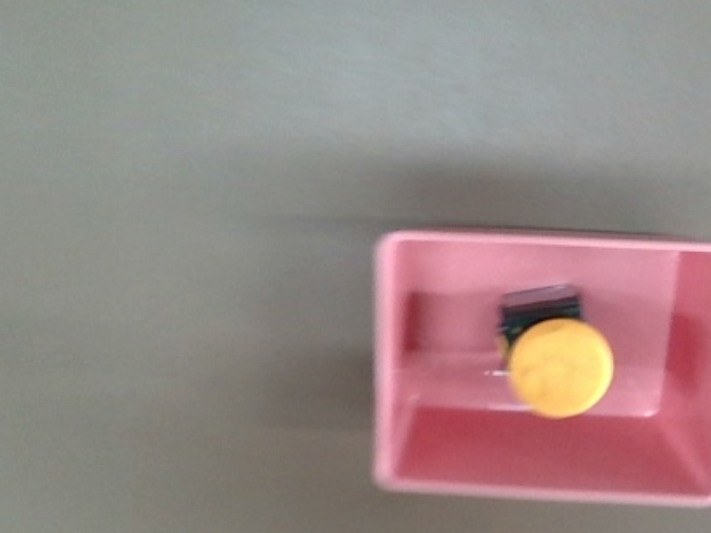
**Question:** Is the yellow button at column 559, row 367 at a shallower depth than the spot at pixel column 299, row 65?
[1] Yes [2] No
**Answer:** [1]

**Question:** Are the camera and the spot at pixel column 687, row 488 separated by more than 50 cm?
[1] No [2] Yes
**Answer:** [1]

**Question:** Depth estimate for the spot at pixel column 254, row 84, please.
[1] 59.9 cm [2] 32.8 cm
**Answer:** [2]

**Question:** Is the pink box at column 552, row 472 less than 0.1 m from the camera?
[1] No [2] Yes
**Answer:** [1]

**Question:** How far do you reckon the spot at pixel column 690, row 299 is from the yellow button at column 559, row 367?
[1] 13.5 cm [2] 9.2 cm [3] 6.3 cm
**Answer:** [2]

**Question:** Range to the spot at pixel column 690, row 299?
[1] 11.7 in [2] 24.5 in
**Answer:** [1]

